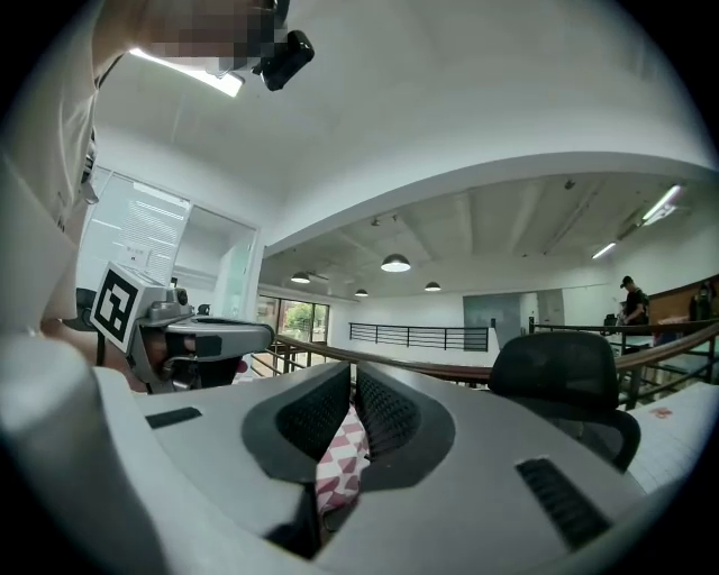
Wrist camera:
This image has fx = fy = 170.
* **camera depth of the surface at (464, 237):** 423 cm.
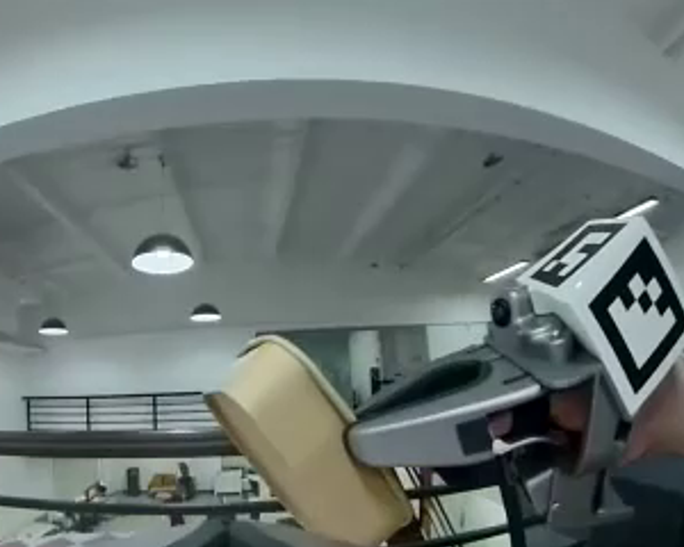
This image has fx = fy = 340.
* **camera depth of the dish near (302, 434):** 18 cm.
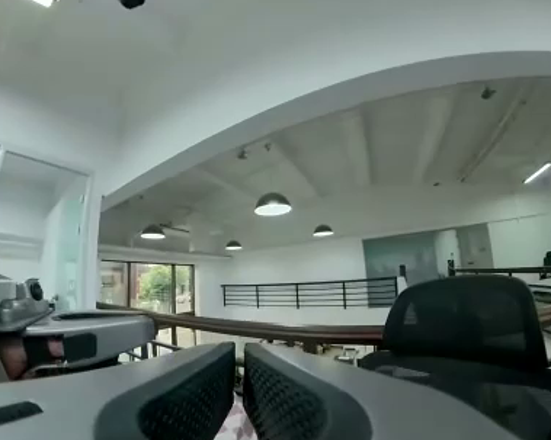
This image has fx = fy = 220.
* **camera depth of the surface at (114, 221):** 427 cm.
